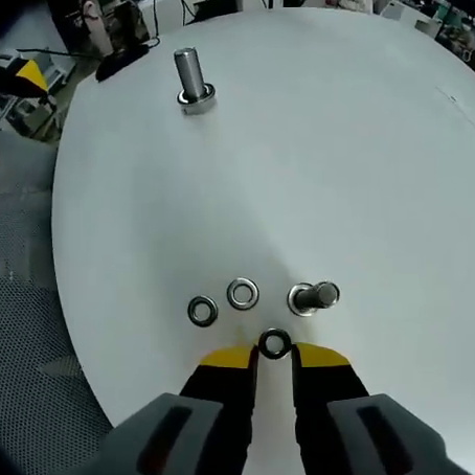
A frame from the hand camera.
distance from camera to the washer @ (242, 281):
0.136m
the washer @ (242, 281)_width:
0.019m
